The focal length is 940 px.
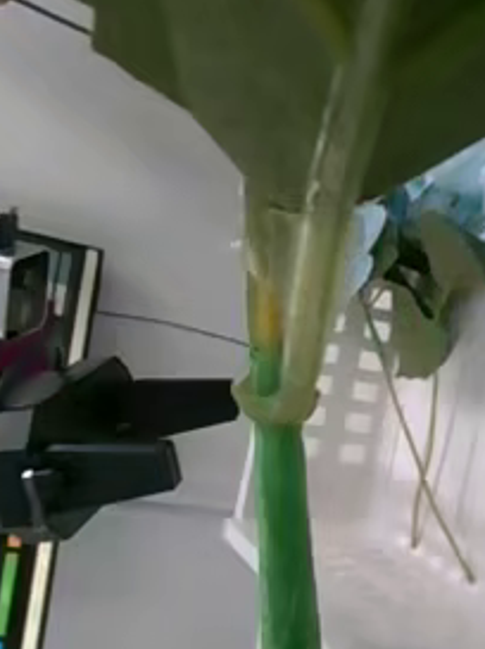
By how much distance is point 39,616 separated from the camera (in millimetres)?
1946

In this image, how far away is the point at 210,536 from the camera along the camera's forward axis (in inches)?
86.76

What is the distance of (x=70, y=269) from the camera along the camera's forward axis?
6.834ft

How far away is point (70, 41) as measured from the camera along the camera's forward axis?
2.185 metres

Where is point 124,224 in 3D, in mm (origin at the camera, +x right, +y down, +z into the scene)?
(-271, -233, 2201)

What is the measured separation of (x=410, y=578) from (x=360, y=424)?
0.490 feet

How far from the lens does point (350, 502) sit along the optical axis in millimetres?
730

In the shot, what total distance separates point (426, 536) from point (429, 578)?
37 mm

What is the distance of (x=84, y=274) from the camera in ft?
6.844

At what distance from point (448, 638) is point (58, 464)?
243mm

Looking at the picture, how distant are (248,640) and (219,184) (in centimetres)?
110.8

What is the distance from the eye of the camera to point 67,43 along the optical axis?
7.159 feet

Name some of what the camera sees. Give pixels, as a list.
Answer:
- blue flower (291, 614)

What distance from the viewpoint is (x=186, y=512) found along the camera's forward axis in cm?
218.3

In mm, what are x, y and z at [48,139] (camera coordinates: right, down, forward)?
(-438, -422, 2156)
